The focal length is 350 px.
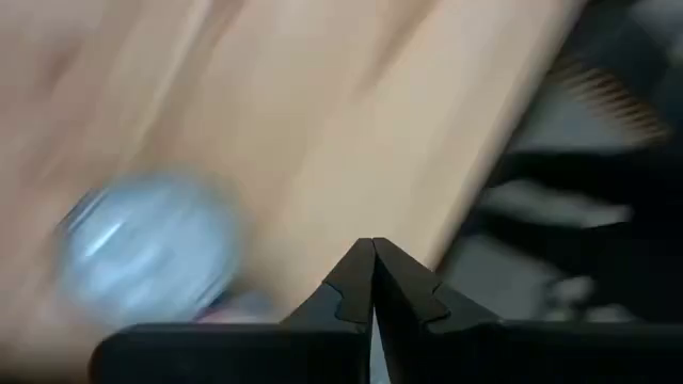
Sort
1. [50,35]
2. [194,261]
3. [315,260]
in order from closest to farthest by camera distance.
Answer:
1. [50,35]
2. [194,261]
3. [315,260]

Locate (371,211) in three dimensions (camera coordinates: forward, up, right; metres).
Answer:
(0.258, -0.013, 0.021)

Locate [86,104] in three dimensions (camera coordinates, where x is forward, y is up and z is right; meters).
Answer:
(0.180, 0.048, -0.135)

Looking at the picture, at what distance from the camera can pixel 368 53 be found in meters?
0.23

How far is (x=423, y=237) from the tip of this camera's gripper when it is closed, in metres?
0.18

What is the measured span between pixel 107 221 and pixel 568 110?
0.36 m

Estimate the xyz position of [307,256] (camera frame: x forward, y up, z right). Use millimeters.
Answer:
(248, -44, -26)

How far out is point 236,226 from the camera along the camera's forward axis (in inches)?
8.82

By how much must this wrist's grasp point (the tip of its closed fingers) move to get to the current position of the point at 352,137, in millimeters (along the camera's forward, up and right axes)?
(129, 59, -4)

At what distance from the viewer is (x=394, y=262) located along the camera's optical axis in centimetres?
8.4

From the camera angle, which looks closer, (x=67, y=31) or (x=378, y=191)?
(x=67, y=31)

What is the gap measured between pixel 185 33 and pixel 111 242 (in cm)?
12.6

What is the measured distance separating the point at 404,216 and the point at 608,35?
0.21 metres

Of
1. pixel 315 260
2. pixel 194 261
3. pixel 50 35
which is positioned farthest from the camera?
pixel 315 260

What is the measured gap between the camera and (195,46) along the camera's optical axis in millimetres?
192

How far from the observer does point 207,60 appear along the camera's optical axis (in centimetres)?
19.5

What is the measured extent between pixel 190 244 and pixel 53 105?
0.10 m

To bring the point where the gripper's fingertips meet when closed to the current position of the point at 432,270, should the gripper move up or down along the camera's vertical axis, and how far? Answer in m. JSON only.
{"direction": "down", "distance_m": 0.045}

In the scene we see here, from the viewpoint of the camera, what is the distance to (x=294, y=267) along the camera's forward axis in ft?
0.81

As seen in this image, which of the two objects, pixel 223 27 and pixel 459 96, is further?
pixel 459 96

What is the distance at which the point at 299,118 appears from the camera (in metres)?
0.22

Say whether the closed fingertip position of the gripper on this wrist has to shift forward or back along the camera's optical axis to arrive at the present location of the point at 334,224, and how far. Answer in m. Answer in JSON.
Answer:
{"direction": "forward", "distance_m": 0.140}

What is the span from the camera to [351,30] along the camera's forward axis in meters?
0.22

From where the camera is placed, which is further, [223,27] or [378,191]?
[378,191]

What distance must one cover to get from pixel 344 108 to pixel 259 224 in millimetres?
96

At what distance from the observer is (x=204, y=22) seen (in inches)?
7.50

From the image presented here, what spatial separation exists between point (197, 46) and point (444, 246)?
232mm
